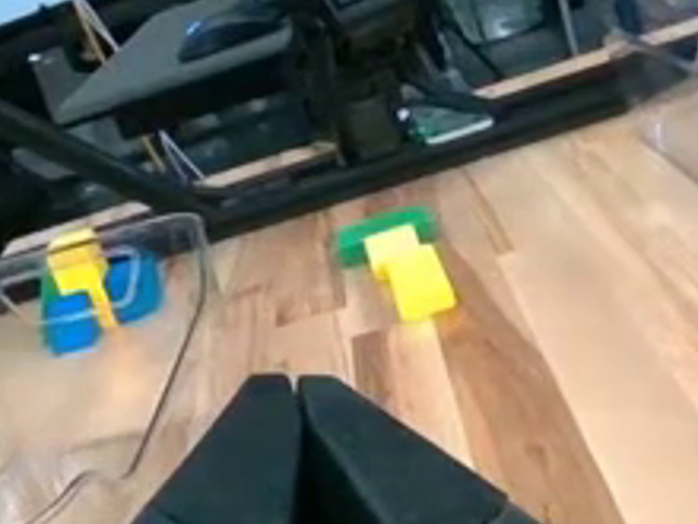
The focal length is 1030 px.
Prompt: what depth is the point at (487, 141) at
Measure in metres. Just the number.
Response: 0.76

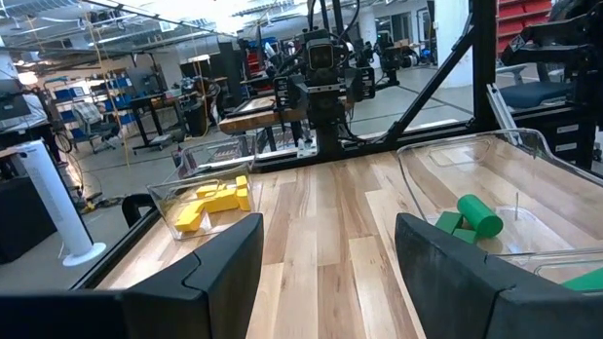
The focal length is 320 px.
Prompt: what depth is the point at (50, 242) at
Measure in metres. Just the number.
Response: 2.84

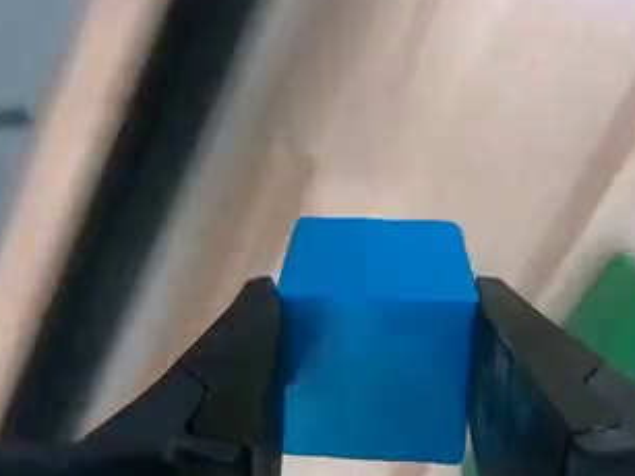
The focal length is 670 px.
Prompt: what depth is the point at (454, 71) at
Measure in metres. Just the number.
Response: 0.17

